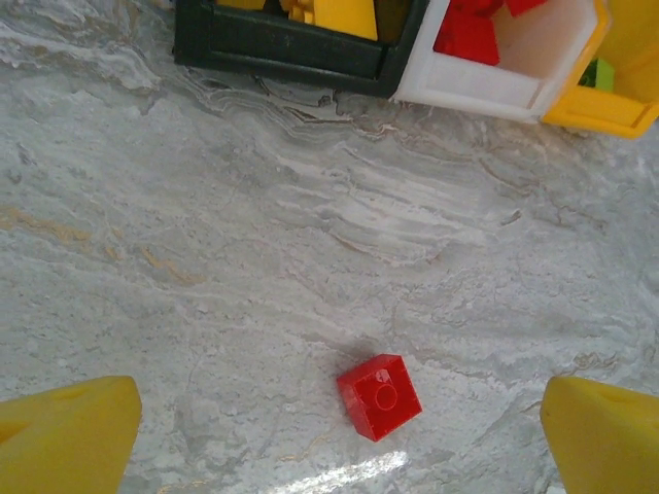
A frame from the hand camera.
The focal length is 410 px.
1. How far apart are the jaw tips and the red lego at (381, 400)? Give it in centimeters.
approx 12.2 centimeters
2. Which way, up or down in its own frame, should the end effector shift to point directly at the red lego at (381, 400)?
It's down.
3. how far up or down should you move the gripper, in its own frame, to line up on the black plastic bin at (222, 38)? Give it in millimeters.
You'd move 79 millimeters up.
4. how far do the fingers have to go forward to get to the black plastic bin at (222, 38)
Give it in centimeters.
About 13.7 centimeters along the axis.
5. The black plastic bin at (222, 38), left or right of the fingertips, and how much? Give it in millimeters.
I'd say 54 millimeters left.
